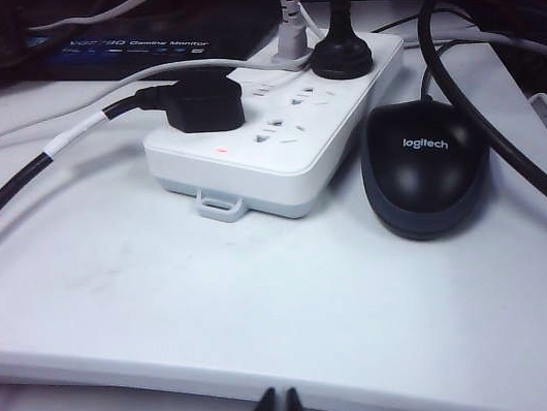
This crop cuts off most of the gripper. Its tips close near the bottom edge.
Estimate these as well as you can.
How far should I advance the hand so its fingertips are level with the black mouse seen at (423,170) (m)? About 0.117 meters along the axis.
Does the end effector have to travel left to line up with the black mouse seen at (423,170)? no
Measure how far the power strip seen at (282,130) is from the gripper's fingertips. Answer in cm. The gap is 15.5 centimeters.
